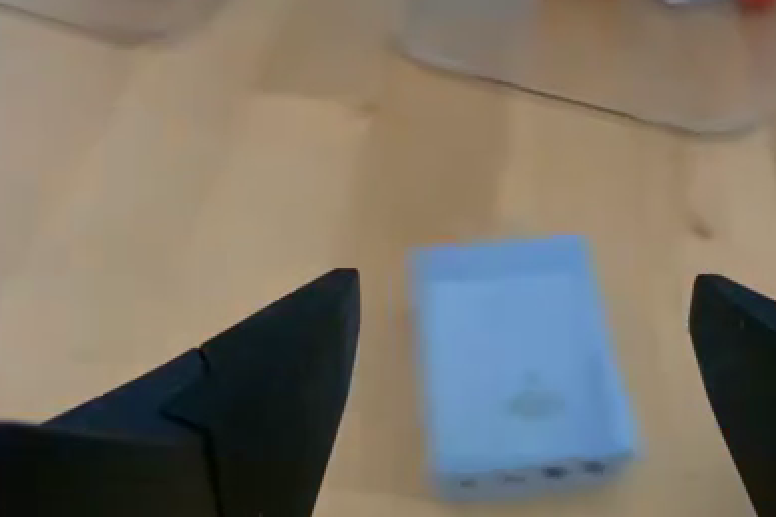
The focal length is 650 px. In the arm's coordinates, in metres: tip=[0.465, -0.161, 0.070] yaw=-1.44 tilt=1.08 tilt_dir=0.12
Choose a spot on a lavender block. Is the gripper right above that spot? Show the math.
Lavender block: at (521, 371)
Where the gripper would land: (502, 408)
Offset right in the image ≈ 0.004 m
Offset up in the image ≈ 0.009 m
Image right, in the arm's axes = (cos(yaw), sin(yaw)) = (cos(-1.44), sin(-1.44)) = (0.130, -0.991)
Image up, in the arm's axes = (-sin(yaw), cos(yaw)) = (0.991, 0.130)
Move = offset right × image right + offset up × image up = 0.004 × (0.130, -0.991) + 0.009 × (0.991, 0.130) = (0.009, -0.003) m
New position = tip + move = (0.465, -0.161) + (0.009, -0.003) = (0.474, -0.164) m
Distance to move = √(0.009² + (-0.003)²) = 0.009 m
Lined up (within 0.02 m)? 0.009 < 0.02, so yes
